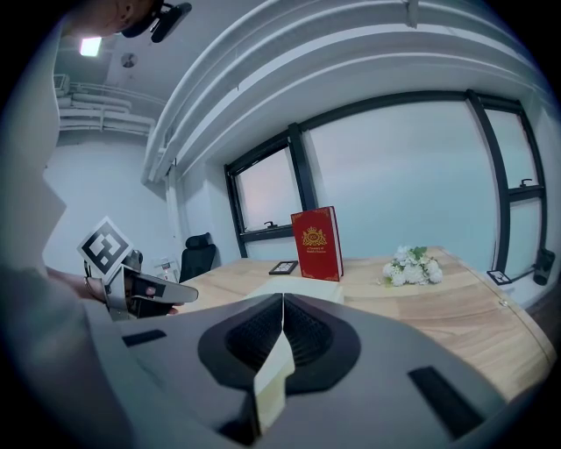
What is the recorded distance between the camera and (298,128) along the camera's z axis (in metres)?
0.97

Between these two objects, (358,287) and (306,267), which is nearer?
(358,287)

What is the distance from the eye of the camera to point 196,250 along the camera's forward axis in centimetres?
129.3

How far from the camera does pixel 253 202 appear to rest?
1394mm

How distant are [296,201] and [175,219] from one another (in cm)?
152.5

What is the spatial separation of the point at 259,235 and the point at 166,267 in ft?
3.01

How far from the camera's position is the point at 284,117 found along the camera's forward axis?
0.88m

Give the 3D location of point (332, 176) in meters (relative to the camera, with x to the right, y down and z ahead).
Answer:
(0.394, -0.394, 0.964)

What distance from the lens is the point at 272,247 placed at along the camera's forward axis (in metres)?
1.32

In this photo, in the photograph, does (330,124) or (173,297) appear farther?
(330,124)

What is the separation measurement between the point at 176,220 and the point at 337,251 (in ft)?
6.07

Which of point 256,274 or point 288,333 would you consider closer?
point 288,333

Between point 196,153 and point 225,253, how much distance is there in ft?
3.97

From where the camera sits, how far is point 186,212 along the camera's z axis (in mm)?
1587

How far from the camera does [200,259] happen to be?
4.062ft

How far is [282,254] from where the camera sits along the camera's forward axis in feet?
4.17

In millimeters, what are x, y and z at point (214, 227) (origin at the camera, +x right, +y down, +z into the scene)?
(-696, 5, 1271)
